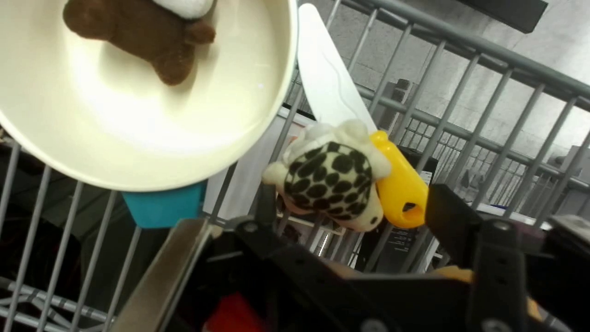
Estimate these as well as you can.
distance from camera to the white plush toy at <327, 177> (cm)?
Depth: 16.5 cm.

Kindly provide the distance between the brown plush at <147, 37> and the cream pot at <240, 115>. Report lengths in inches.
Around 2.2 in.

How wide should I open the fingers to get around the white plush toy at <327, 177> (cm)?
Somewhere near 6.4 cm.

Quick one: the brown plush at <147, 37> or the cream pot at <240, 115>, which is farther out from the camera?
The cream pot is more distant.

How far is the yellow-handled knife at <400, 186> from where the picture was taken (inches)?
7.1 in from the camera.

